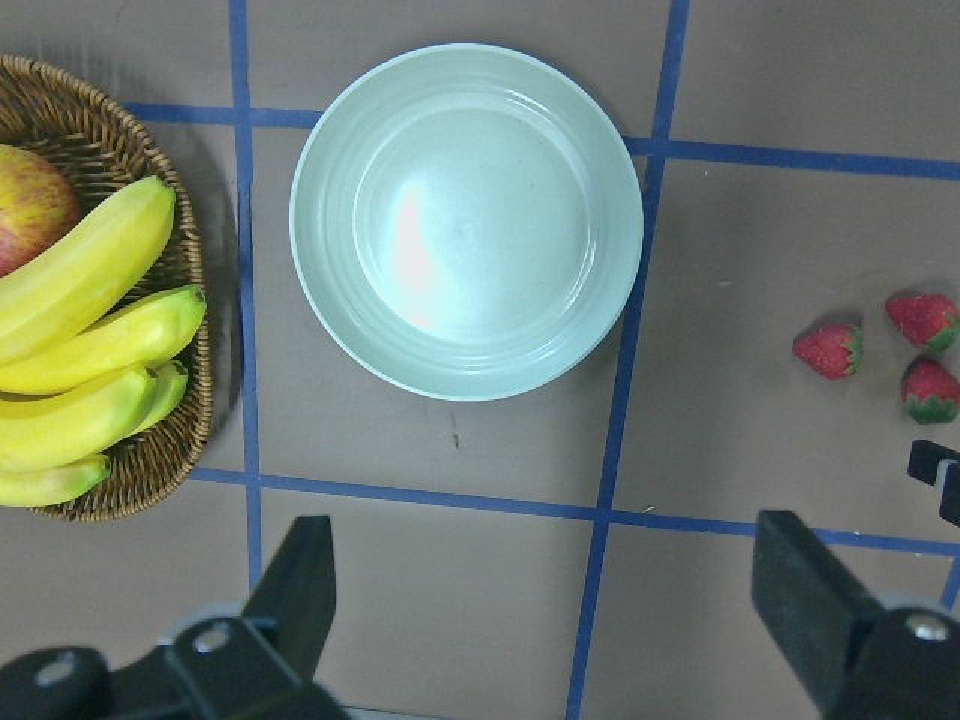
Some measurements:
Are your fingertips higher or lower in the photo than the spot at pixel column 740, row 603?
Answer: Higher.
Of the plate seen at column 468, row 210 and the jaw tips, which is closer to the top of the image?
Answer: The plate seen at column 468, row 210.
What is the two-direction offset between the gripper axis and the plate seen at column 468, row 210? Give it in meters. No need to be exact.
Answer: 0.03 m to the left, then 0.07 m up.
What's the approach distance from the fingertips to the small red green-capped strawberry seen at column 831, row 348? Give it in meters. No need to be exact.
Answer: 0.25 m.
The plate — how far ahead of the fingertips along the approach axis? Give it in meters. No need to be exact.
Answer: 0.27 m.
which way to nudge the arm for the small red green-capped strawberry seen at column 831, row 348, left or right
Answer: Right.
